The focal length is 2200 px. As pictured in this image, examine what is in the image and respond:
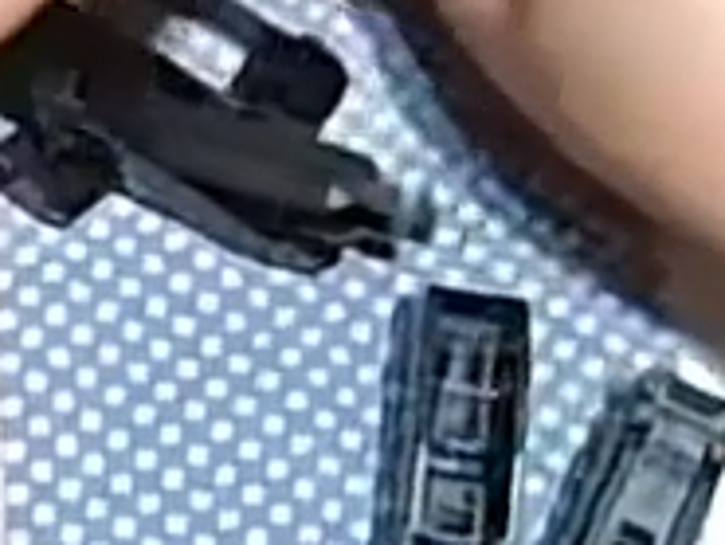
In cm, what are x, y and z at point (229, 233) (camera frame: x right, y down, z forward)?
(-2.1, -0.6, 34.6)

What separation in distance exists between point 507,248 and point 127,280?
0.061 m

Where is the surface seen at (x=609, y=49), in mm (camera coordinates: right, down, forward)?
(33, -30, 302)

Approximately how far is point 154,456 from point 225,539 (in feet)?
0.053

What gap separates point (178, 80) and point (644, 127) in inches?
3.31

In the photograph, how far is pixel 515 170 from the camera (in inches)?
14.11

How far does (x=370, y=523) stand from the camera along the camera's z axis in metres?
0.336

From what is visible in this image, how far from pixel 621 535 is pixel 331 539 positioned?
4.2 centimetres

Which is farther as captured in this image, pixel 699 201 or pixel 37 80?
pixel 37 80

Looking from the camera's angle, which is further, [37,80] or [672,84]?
[37,80]

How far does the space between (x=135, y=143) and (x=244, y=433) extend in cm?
4.9

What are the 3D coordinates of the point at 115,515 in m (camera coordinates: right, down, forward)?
(-0.037, 0.037, 0.331)

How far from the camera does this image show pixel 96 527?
33.0 cm

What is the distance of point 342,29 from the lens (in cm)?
36.1

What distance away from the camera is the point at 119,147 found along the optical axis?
1.137ft

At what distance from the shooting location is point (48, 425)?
333mm

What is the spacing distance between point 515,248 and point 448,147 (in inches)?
0.78

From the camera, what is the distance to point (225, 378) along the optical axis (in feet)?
1.116

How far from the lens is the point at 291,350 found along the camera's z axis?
343mm

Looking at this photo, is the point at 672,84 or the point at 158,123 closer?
the point at 672,84

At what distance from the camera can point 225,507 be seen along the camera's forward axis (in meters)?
0.335
